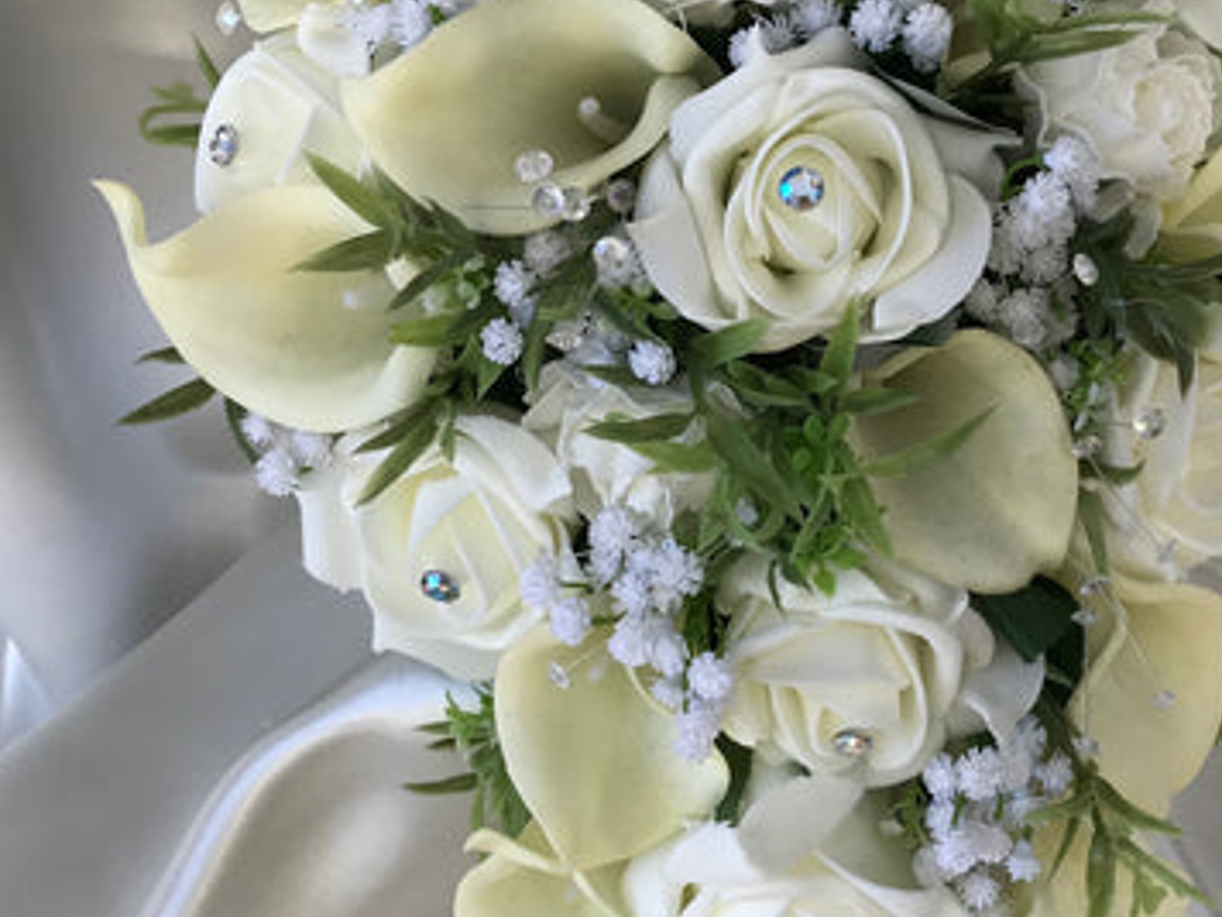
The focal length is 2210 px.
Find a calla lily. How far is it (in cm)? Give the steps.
Position in the image: (523, 97)
Edges: (369, 149), (701, 49)
Size in the image = √((701 - 369)² + (149 - 49)²) = 347 px
Actual size ≈ 6.8 cm
Depth = focal length · actual size / size in the image = 2210 · 6.8 / 347 = 43.3 cm
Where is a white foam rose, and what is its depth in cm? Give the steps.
Position in the image: (815, 200)
Edges: (640, 197), (986, 204)
Size in the image = √((986 - 640)² + (204 - 197)²) = 346 px
Actual size ≈ 6.4 cm
Depth = focal length · actual size / size in the image = 2210 · 6.4 / 346 = 40.9 cm
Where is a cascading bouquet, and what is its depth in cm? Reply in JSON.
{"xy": [780, 338], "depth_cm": 42.7}
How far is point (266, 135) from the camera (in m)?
0.47
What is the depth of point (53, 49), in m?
0.63
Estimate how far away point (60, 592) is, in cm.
72.8
